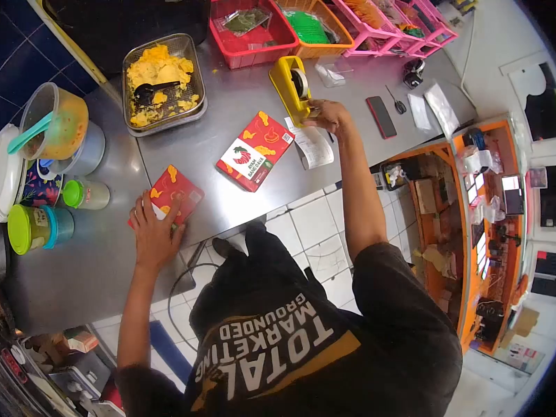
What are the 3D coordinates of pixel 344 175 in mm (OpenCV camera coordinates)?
(136, -67, 417)

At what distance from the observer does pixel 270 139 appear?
1.594 feet

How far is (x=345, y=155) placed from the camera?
415 millimetres

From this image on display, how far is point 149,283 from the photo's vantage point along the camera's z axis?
0.362 metres

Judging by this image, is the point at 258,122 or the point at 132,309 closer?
the point at 132,309

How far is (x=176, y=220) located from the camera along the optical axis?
0.441 m

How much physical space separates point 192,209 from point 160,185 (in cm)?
9.4

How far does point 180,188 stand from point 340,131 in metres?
0.372

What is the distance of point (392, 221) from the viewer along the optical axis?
1.688 metres

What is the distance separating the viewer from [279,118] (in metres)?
0.609

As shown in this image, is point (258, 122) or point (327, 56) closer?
point (258, 122)

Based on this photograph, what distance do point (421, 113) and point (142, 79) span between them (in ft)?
3.326

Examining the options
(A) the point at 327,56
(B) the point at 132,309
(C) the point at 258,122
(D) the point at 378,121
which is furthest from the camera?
(D) the point at 378,121

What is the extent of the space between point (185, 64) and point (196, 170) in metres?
0.305

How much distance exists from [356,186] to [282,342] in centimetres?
30.1

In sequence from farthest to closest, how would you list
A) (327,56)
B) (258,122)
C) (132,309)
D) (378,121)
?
(378,121), (327,56), (258,122), (132,309)

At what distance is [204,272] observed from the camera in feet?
4.496

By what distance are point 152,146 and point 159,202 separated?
183mm

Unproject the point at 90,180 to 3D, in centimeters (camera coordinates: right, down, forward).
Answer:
(-51.2, -7.8, 41.9)

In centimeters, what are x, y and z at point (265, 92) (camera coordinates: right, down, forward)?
(-3.1, -35.9, 59.3)

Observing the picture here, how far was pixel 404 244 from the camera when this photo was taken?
1.629 m

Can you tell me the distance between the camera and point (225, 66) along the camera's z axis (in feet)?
1.765

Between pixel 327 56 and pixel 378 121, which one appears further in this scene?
pixel 378 121
